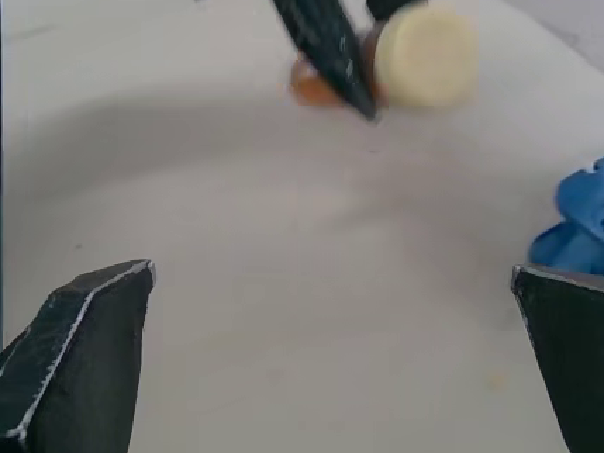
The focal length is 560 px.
In this image, the depth of the spot at 584,345 is roughly 82 millimeters.
In camera coordinates, the spot at 6,72 has a depth of 408 millimeters.
Seen from the camera, the spot at 599,387 lies at a depth of 79 millimeters.
Relative to the spot at 35,343, the spot at 400,73 is further back by 133 millimeters.
